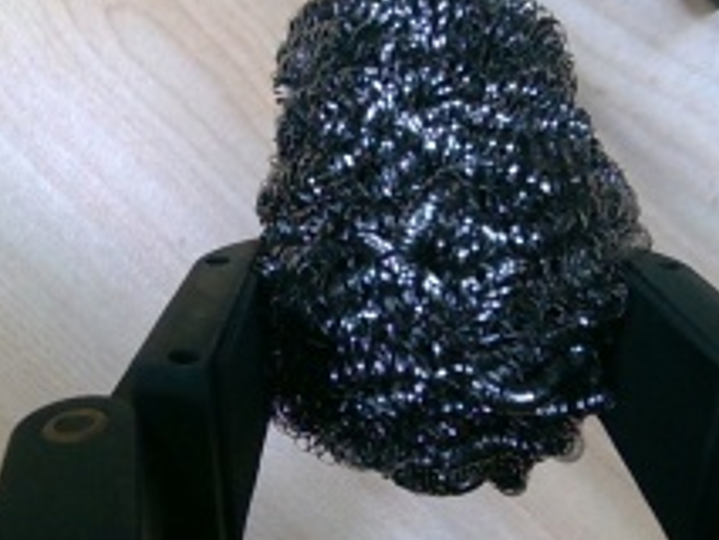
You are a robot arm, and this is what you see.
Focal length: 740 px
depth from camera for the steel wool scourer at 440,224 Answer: 0.081m
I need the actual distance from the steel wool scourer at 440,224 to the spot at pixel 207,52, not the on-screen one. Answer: 0.138m
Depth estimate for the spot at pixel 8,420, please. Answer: 0.211m
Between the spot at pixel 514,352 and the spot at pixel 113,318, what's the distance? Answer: 0.152m
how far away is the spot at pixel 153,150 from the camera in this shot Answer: 0.202m
